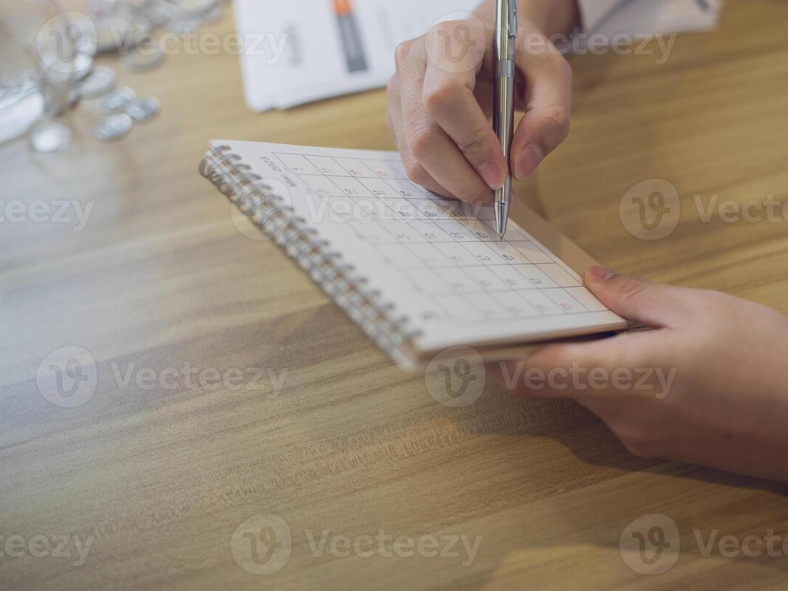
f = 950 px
Can you tell how far the spiral bound notebook is from the camera? Use millimetres. 410 mm
How far back from the metal spiral binding at <309, 250> is pixel <48, 374> along the optical axis? Use millimetres. 91 mm
Which is nearest the camera out of the silver ballpoint pen at <504, 80> and pixel <246, 112>? the silver ballpoint pen at <504, 80>
How far is pixel <697, 241> from me, looking through this camera? Use millimetres. 510 mm
What's the range from the camera to pixel <214, 445>? Use millimetres. 449 mm
The spiral bound notebook at <409, 254> to the metal spiral binding at <309, 250>, how far? Use millimetres. 44 mm
